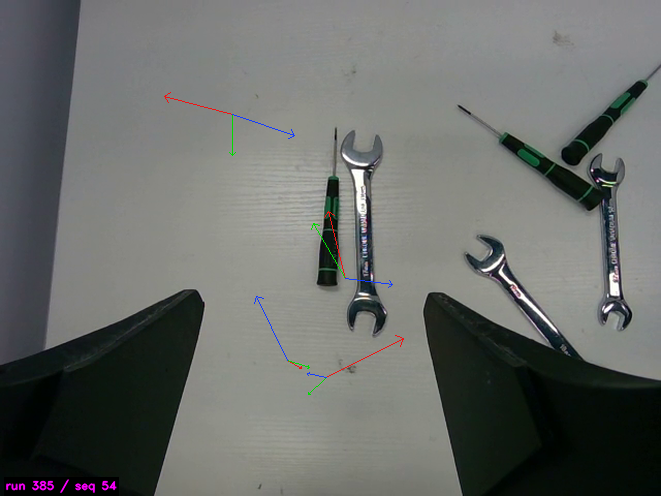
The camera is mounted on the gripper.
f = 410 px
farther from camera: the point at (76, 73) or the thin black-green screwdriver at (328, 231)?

The point at (76, 73)

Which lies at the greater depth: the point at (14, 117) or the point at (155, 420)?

The point at (14, 117)

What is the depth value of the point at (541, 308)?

334 millimeters

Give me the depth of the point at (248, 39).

393 millimeters

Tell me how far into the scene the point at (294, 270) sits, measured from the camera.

356 millimeters

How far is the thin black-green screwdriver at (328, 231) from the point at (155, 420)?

249 millimeters

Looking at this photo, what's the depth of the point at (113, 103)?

397 millimeters

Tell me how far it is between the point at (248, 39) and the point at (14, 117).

240 millimeters

